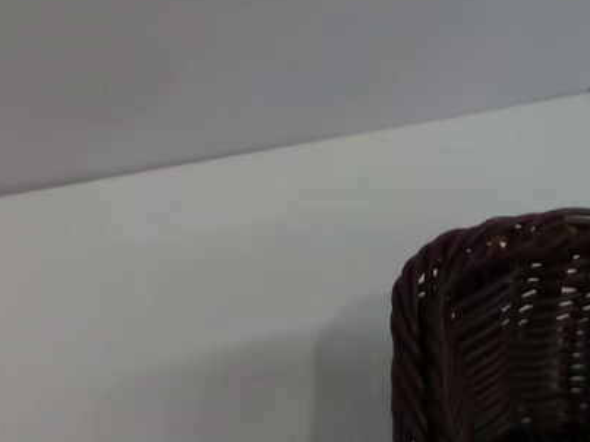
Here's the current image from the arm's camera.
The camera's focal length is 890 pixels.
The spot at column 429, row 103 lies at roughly 498mm from the camera.
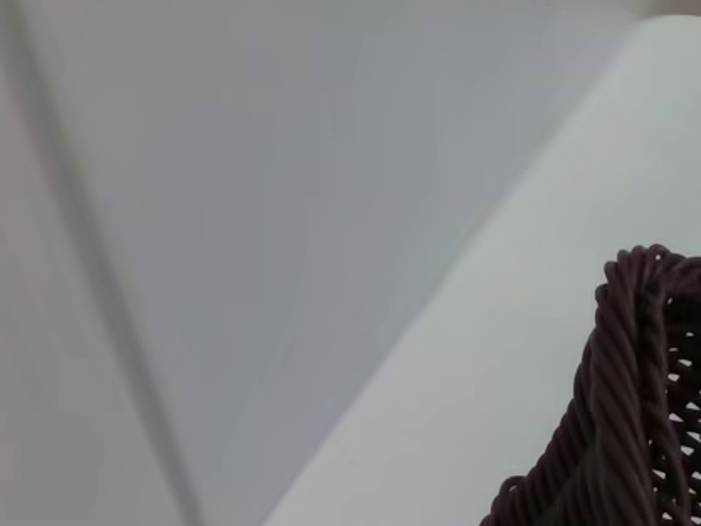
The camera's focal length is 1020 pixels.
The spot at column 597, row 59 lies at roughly 777mm from the camera.
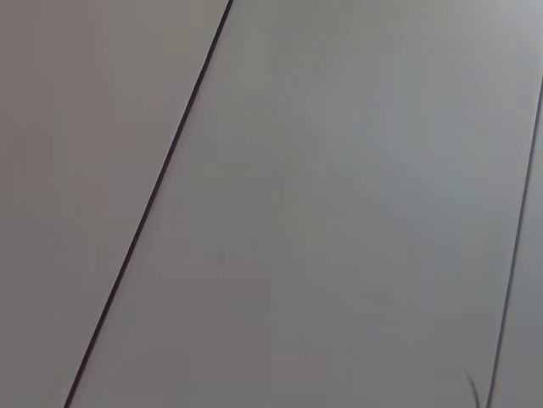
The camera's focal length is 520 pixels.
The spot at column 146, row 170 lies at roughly 432mm from the camera.
